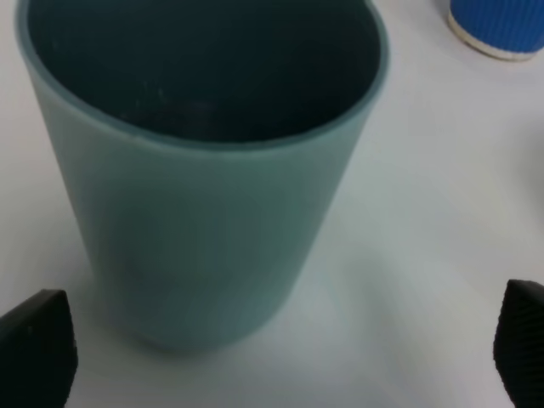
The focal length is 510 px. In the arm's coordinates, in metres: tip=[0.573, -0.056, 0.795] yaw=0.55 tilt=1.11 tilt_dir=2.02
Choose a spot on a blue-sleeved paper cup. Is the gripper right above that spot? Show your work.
Blue-sleeved paper cup: pixel (503, 29)
Where the gripper would land: (258, 405)
Gap right in the image ≈ 0.131 m
Gap up in the image ≈ 0.204 m
Image right, in the arm's axes = (cos(yaw), sin(yaw)) = (cos(0.55), sin(0.55)) = (0.853, 0.523)
Image up, in the arm's axes = (-sin(yaw), cos(yaw)) = (-0.523, 0.853)
Move = gap right × image right + gap up × image up = 0.131 × (0.853, 0.523) + 0.204 × (-0.523, 0.853) = (0.005, 0.243) m
New position = tip + move = (0.573, -0.056) + (0.005, 0.243) = (0.578, 0.187) m
Distance to move = √(0.005² + 0.243²) = 0.243 m
Lined up (within 0.02 m)? 0.243 ≥ 0.02, so no
